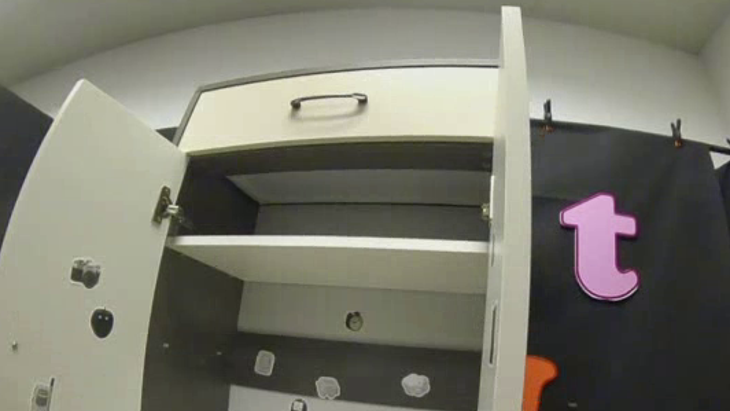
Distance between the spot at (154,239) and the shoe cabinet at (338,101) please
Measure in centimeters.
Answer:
35.5
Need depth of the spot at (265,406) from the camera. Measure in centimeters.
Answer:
71.1
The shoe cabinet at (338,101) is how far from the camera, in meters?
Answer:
0.662
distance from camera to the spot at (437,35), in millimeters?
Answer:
2146
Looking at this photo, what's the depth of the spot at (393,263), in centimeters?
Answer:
55.8
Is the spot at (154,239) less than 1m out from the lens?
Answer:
yes
